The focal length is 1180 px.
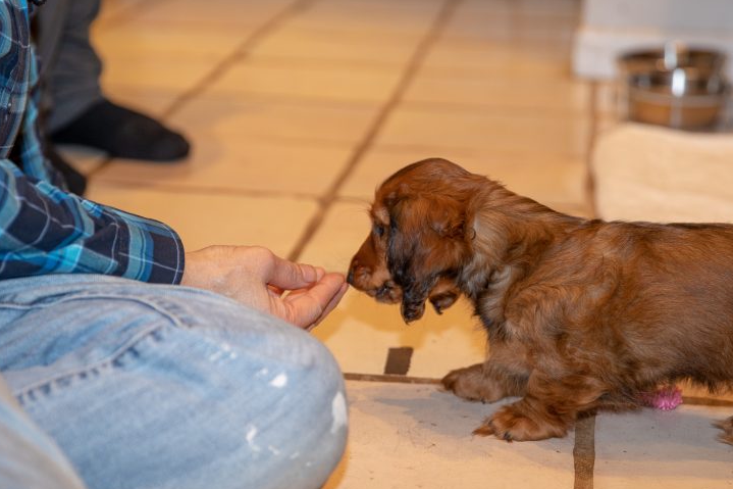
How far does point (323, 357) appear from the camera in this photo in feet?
4.53

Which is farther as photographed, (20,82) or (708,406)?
(708,406)

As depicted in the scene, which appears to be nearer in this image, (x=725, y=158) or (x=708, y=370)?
(x=708, y=370)

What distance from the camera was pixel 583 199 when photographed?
2.73 metres

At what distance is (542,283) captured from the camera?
5.56ft

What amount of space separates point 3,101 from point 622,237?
2.89 ft

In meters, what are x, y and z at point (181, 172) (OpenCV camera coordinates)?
(-0.46, -0.18, 2.93)

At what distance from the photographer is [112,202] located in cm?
267

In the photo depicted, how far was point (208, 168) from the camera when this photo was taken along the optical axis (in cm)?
296

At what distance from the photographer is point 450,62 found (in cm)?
407

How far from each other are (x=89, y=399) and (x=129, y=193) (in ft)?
5.02

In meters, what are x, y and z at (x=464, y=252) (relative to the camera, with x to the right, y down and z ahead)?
(0.14, 0.01, 1.71)

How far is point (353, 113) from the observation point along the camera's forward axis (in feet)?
11.4

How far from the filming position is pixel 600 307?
1669 millimetres

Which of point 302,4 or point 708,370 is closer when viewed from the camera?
point 708,370

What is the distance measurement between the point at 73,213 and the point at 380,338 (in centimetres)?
83

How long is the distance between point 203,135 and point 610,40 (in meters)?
1.50

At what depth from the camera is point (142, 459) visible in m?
1.28

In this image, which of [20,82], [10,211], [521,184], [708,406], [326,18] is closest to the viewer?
[10,211]

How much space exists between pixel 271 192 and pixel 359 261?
1.03 metres

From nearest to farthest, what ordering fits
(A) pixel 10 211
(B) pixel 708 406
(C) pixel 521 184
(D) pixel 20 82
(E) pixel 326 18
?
(A) pixel 10 211
(D) pixel 20 82
(B) pixel 708 406
(C) pixel 521 184
(E) pixel 326 18

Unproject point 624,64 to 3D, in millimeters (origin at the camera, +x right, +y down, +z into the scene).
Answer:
(804, -560, 3704)

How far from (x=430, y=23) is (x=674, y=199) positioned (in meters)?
2.31
